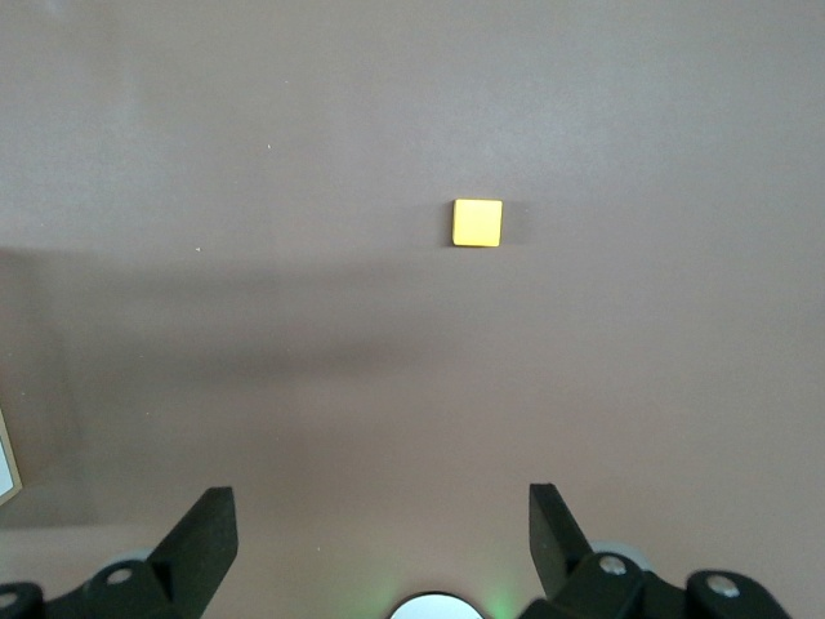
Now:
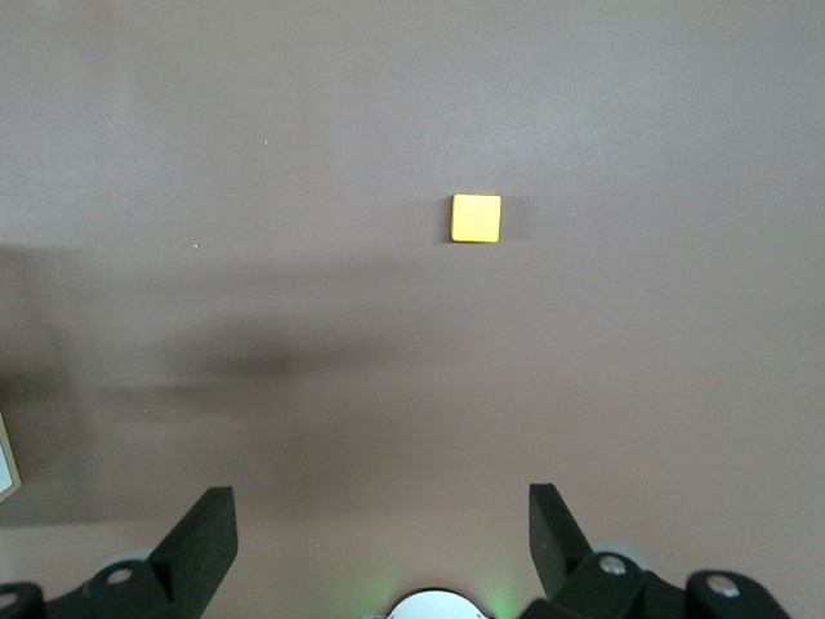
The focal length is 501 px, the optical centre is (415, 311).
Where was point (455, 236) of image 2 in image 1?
[457, 240]
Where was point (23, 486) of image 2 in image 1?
[24, 489]
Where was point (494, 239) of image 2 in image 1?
[495, 243]
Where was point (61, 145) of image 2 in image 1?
[65, 148]
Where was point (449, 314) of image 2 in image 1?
[450, 317]
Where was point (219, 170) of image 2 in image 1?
[222, 174]
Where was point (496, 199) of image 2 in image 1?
[498, 203]
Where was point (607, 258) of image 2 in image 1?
[607, 263]
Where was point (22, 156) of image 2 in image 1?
[26, 159]
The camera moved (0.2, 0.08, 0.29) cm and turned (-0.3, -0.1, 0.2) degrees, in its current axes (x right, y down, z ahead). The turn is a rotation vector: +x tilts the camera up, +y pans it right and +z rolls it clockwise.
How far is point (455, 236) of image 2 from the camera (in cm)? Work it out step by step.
Same point in image 1: (457, 240)
Lens distortion: small
With the camera's turn undone = (457, 240) rotated by (0.3, 0.1, -0.2) degrees = (458, 237)
Parallax in x = 458 - 455 = 3 px, too small to triangulate
Estimated depth ~ 55.6 cm
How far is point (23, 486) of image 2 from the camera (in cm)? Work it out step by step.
Same point in image 1: (24, 489)
Lens distortion: small
With the camera's turn undone = (24, 489) rotated by (0.3, 0.1, -0.2) degrees = (27, 487)
Parallax in x = 27 - 23 = 4 px, too small to triangulate
Estimated depth ~ 69.4 cm
